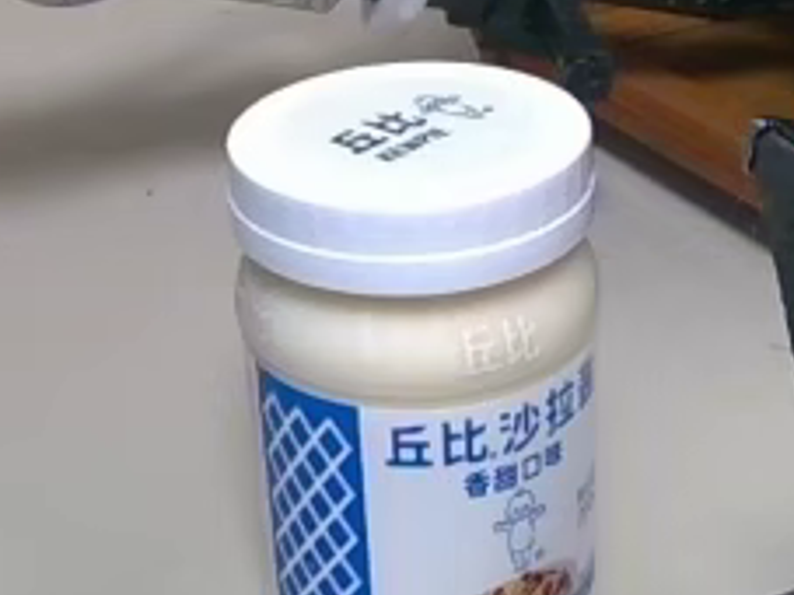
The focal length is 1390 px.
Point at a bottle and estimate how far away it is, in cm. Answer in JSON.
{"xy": [410, 197], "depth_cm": 19.9}
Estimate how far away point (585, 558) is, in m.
0.230
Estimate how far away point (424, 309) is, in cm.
20.2
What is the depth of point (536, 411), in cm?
21.0
